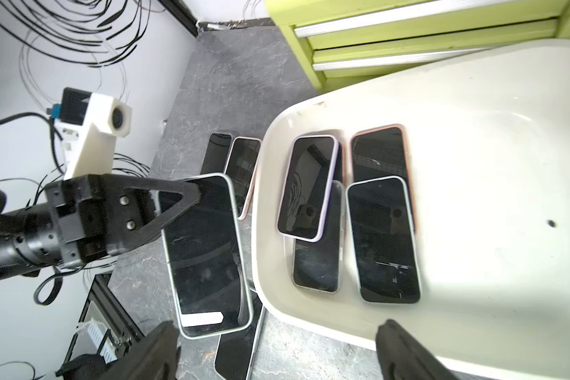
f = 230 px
(1) Are my finger tips less than 500 millimetres off from the storage box @ 491,166? (yes/no)
Solution: Yes
(2) How far is the phone @ 205,252 from my fingertips? No need to be exact. Write numbers in words.
Solution: One hundred sixty-two millimetres
